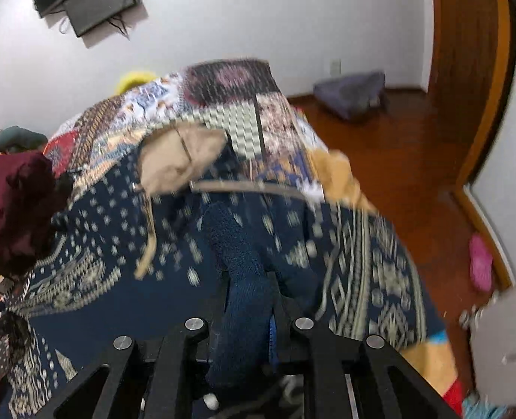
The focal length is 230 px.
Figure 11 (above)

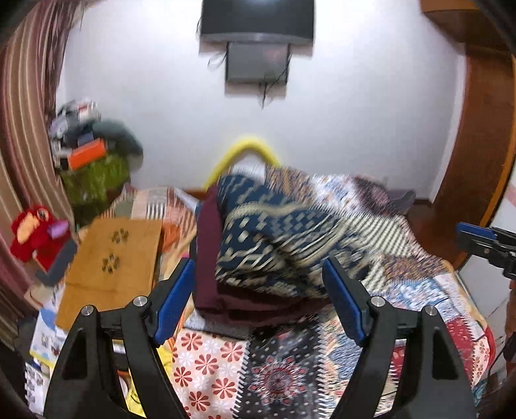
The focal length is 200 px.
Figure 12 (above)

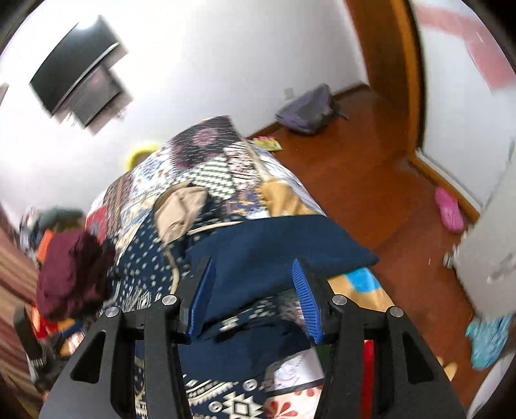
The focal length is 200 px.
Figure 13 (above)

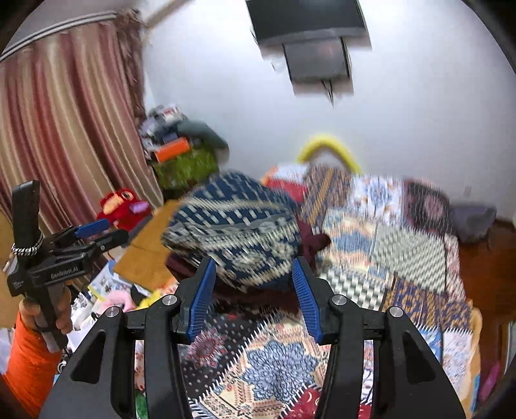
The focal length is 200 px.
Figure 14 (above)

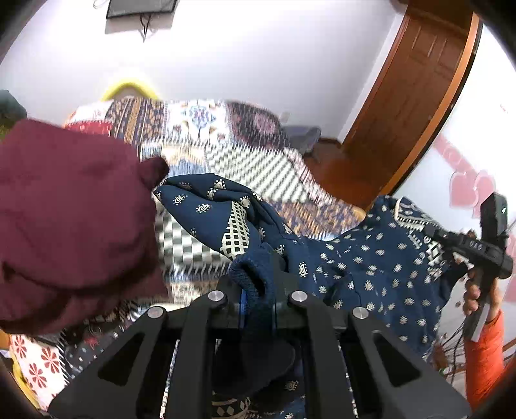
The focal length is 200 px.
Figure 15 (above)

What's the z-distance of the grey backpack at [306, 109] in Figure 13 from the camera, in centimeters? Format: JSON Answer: {"result_cm": 120.0}
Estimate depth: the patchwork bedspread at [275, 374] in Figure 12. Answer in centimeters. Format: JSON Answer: {"result_cm": 27.5}
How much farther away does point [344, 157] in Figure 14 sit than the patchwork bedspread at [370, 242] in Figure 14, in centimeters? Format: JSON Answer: {"result_cm": 79.7}
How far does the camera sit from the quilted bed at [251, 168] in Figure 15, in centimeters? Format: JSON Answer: {"result_cm": 51.2}
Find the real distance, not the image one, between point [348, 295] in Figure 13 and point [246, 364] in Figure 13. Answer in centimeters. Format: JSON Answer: {"result_cm": 13.9}
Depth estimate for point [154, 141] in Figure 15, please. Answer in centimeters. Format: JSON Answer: {"result_cm": 41.8}
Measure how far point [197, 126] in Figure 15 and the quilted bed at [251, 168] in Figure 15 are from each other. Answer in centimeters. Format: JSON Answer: {"result_cm": 19.3}
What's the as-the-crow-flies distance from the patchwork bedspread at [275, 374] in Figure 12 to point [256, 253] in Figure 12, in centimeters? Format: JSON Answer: {"result_cm": 25.3}
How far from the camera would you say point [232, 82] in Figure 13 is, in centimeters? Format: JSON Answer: {"result_cm": 120.2}
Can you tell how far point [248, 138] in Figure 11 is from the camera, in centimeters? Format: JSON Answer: {"result_cm": 43.3}
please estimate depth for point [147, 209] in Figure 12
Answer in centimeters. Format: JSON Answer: {"result_cm": 86.3}
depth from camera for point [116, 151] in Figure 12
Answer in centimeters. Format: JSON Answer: {"result_cm": 116.7}
